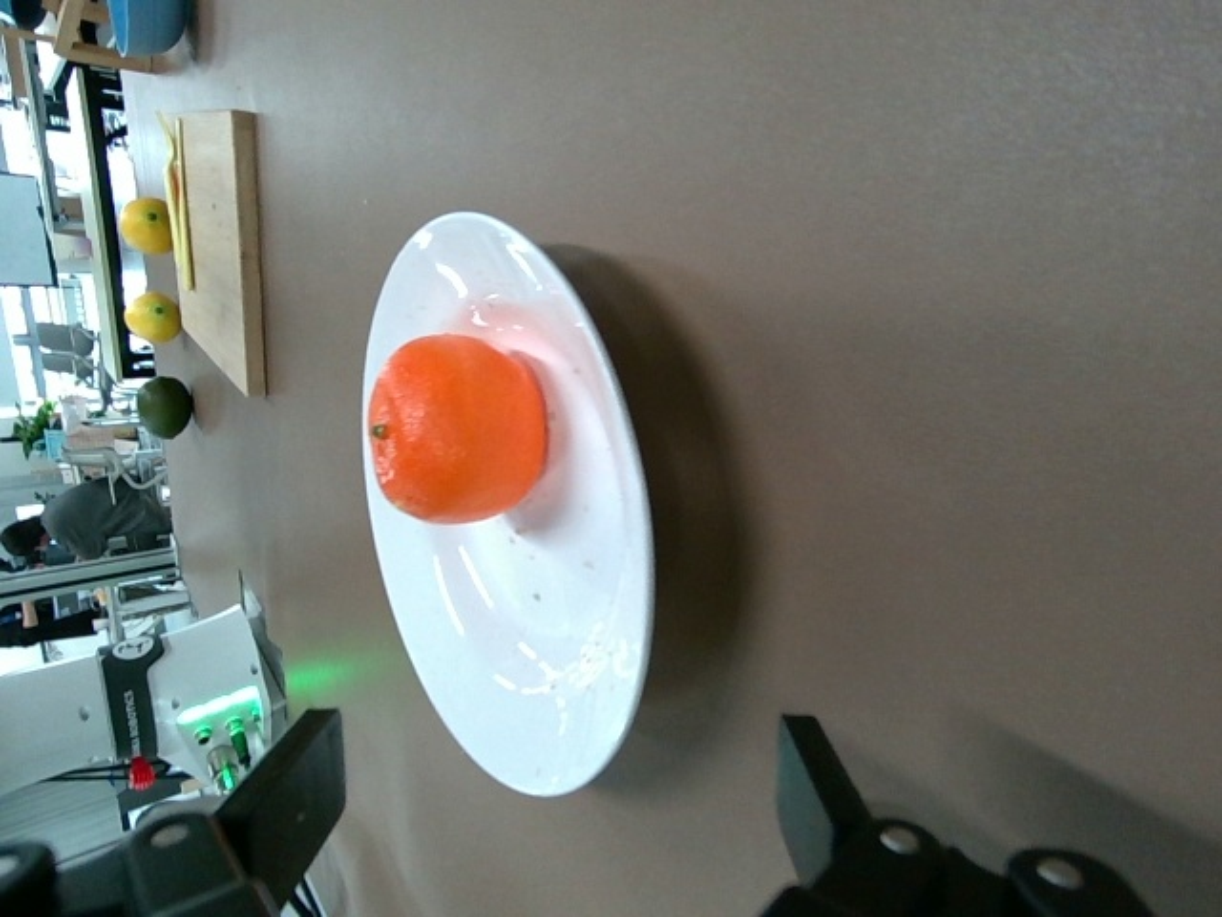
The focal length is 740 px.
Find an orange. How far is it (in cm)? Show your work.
Pixel: (455, 428)
Edges: (456, 335), (456, 522)
Apparent span = 522 - 335 = 187 px
Real span: about 7.0 cm
Depth = focal length * real span / apparent span = 740 * 7.0 / 187 = 27.7 cm
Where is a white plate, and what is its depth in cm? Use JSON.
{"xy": [524, 606], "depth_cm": 32.6}
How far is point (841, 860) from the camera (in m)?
0.100
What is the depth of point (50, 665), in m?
0.718
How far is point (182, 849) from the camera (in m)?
0.101
